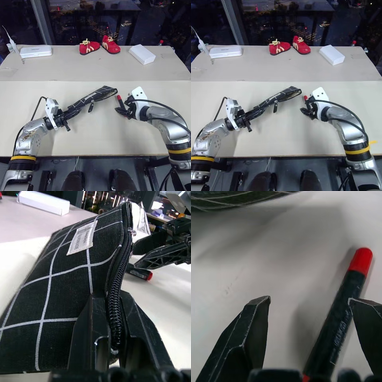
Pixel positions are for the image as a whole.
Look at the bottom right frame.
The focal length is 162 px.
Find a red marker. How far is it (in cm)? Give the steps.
Location: (340, 320)
Endpoints: (328, 312), (350, 320)
Size in pixels = sqrt((350 - 328)^2 + (320 - 312)^2) = 23 px
True size ≈ 1.8 cm
Distance = focal length * true size / size in pixels = 162 * 1.8 / 23 = 12.7 cm
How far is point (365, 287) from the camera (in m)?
0.155
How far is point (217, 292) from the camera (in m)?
0.153
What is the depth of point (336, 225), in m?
0.196
